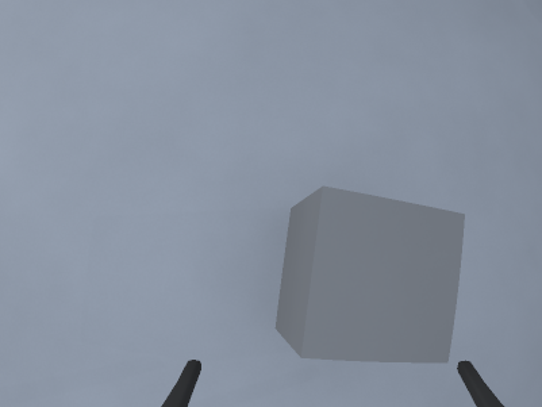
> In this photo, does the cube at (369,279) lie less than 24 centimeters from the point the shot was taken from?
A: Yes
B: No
A
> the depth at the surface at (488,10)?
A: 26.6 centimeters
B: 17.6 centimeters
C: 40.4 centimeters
B
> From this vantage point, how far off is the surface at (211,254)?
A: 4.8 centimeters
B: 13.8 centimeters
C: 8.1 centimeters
B
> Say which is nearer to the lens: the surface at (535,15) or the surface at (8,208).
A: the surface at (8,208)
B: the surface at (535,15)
A
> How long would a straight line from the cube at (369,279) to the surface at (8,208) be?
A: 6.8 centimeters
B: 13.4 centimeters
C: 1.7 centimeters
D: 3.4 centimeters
B
